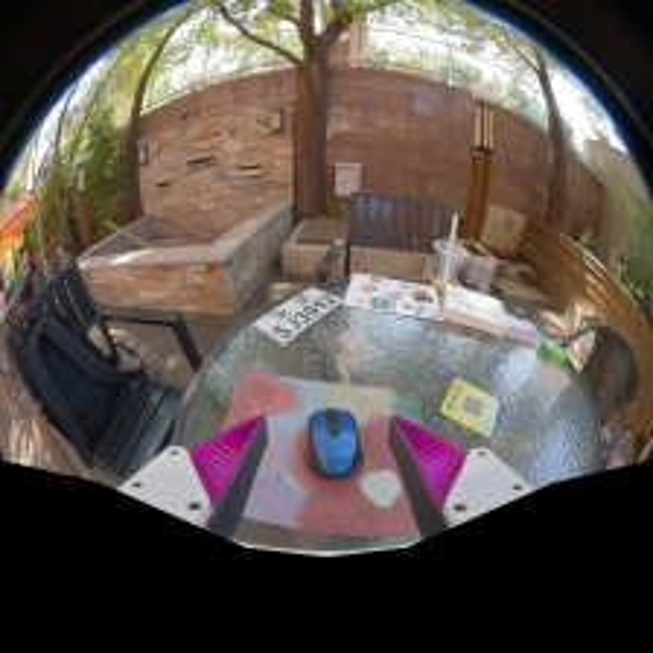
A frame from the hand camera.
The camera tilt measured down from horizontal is 38°.
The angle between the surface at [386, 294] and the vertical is 88°.
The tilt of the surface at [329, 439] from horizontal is 7°.
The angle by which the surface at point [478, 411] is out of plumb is 90°.
